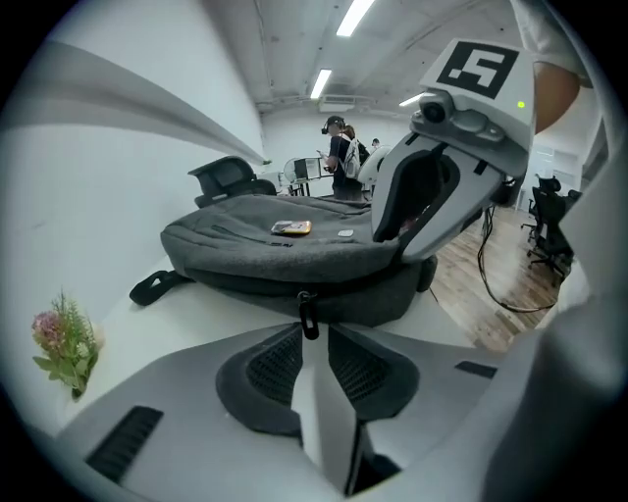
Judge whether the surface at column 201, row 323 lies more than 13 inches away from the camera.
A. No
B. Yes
A. No
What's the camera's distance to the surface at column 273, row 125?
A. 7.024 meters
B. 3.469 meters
B. 3.469 meters
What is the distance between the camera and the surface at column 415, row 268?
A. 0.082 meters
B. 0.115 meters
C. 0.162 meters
B. 0.115 meters
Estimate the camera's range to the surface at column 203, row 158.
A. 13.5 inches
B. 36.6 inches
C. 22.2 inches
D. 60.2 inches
B. 36.6 inches
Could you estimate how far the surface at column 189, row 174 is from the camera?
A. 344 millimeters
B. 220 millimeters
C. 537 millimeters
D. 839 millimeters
C. 537 millimeters
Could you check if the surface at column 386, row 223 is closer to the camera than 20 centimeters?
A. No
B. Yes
B. Yes
